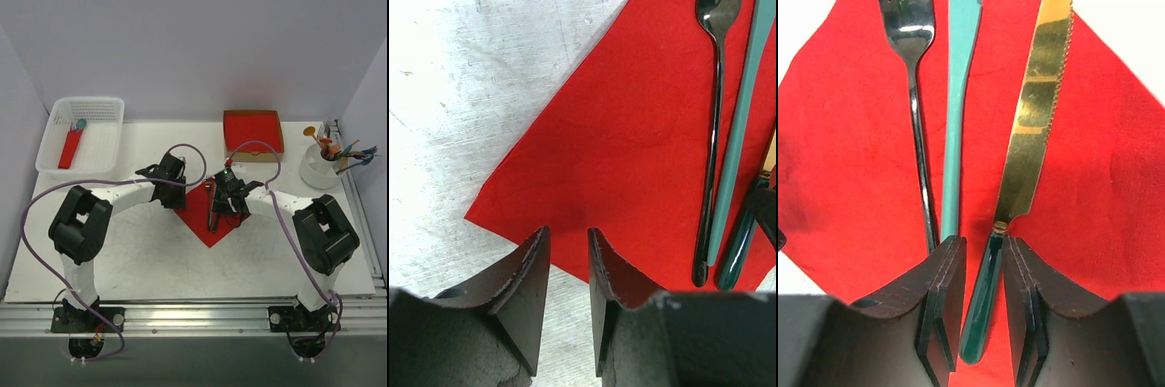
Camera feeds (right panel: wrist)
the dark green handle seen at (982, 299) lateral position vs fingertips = right: 0.2 centimeters
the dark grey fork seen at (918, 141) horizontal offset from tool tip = left: 2.8 centimeters
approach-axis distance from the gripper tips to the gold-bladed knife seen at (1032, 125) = 3.4 centimeters
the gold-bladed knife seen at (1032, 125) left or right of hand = right
